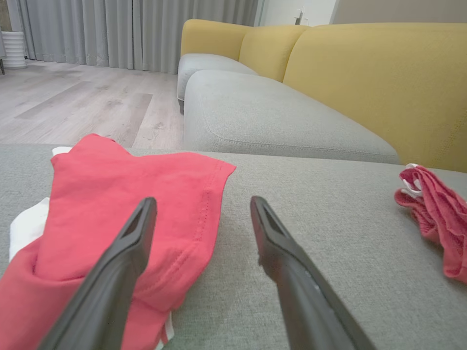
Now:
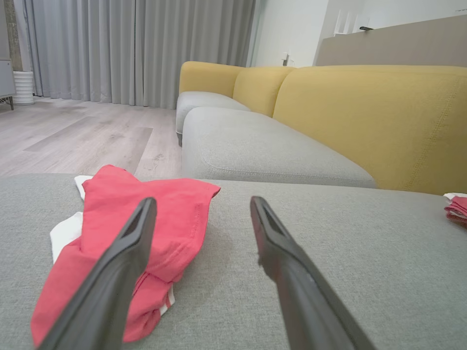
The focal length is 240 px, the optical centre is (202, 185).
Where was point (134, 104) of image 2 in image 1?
[132, 68]
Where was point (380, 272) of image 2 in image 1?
[438, 280]
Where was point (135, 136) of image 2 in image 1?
[133, 103]
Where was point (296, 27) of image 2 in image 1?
out of view
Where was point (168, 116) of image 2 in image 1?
[169, 82]
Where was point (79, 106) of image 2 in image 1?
[74, 70]
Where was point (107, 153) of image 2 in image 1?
[104, 122]
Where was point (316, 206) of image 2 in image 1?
[347, 188]
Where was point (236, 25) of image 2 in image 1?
out of view
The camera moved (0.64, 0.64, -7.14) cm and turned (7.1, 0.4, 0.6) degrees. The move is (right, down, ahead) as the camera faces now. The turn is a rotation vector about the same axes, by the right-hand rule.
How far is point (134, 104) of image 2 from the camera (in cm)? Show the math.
Match in image 1: (132, 68)
Lens distortion: small
With the camera's turn undone = (132, 68) rotated by (-7.1, -0.4, -0.6) degrees = (133, 103)
Parallax in x = 133 - 134 = -1 px, too small to triangulate
Estimated depth ≈ 352.2 cm
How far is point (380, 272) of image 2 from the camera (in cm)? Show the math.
Match in image 1: (438, 280)
Lens distortion: too large to triangulate
Estimated depth ≈ 25.5 cm
